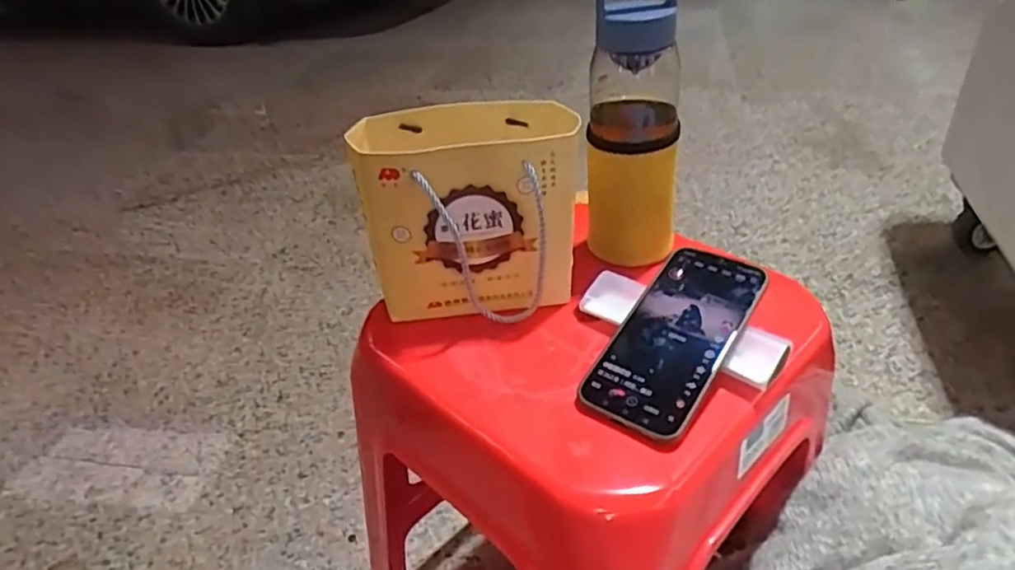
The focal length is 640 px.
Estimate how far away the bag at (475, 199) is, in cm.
51.7
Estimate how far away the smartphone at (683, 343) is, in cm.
45.8
